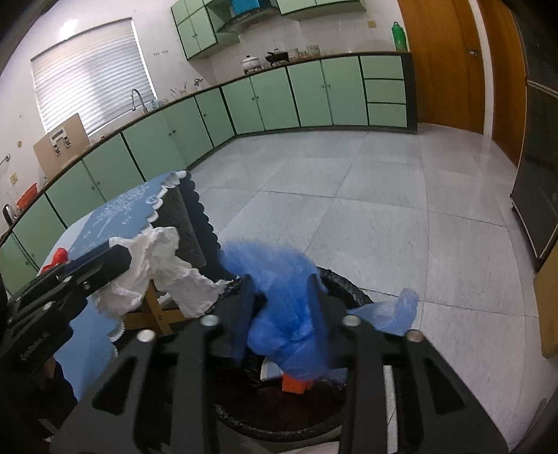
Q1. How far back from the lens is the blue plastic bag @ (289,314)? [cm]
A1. 10.6 cm.

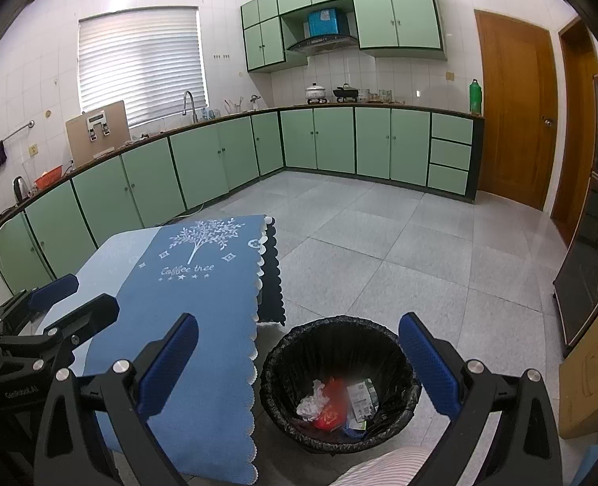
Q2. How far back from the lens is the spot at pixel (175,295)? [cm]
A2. 40.8 cm.

